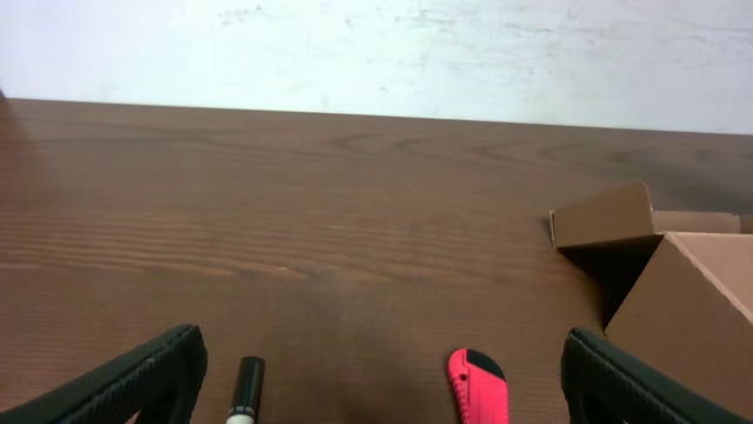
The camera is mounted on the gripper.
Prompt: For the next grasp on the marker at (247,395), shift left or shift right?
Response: Left.

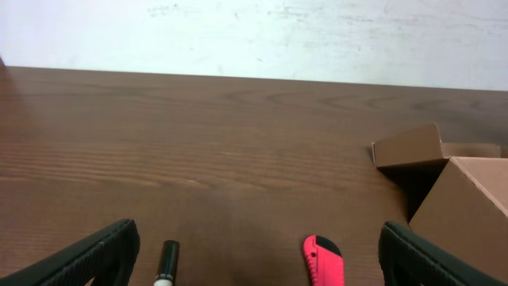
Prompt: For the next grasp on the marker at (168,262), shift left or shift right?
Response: Left.

